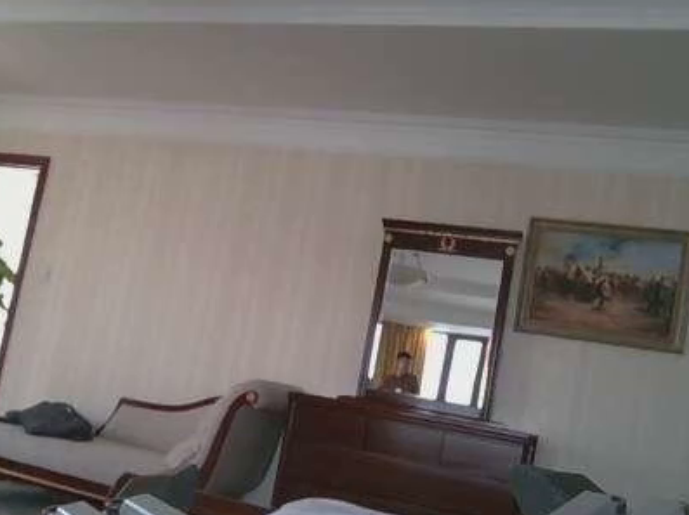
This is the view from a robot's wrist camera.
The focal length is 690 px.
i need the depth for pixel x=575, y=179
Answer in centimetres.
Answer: I'd estimate 362.7 cm.
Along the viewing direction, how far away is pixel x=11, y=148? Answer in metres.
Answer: Around 4.545 m.
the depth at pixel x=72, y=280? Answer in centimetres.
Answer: Maybe 421.1 cm.
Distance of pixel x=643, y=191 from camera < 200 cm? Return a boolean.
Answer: False
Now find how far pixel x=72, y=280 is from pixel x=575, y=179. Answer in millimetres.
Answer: They're about 2998 mm apart.
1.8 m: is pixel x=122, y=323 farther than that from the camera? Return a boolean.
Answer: True
